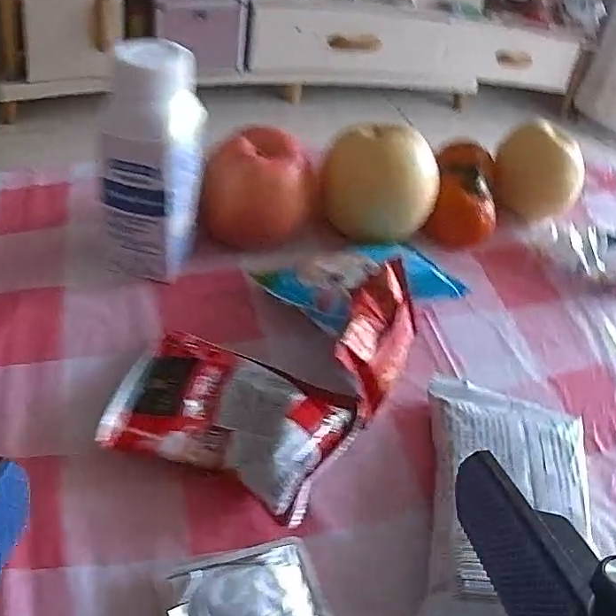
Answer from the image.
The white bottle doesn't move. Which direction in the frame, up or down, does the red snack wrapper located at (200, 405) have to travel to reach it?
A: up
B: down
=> A
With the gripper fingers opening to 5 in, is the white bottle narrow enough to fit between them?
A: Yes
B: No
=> A
